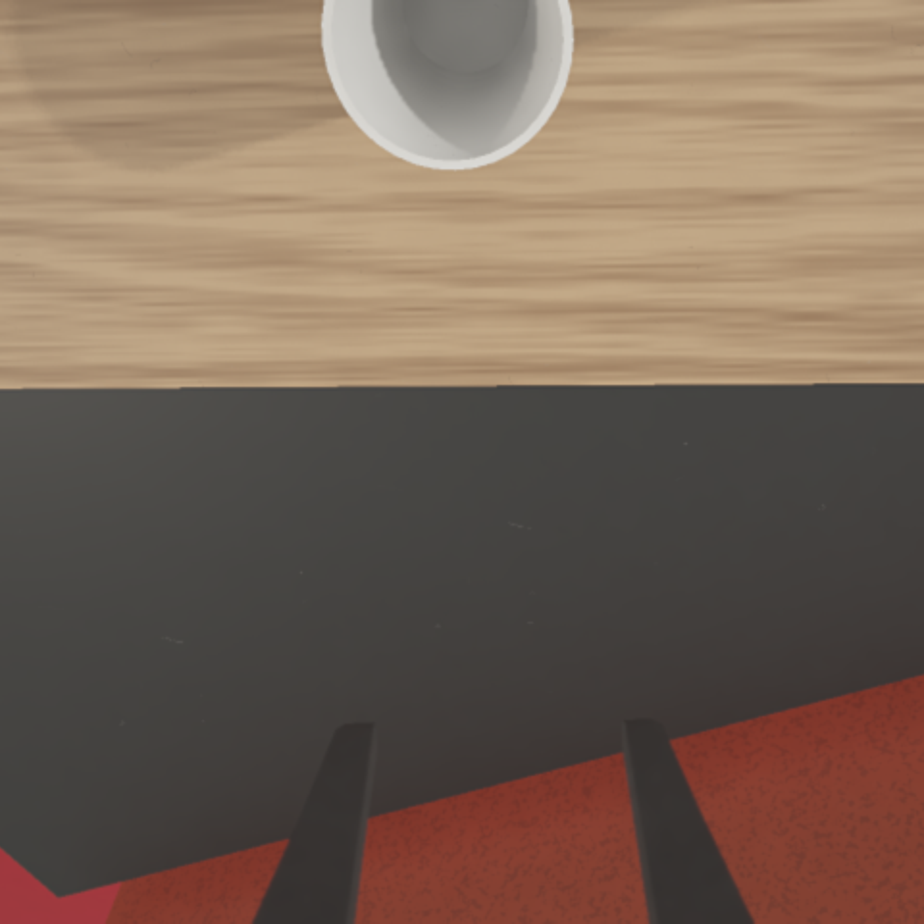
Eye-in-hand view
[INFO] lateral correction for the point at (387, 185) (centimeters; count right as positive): -5
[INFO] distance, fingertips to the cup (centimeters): 32
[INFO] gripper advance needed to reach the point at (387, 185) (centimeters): 33
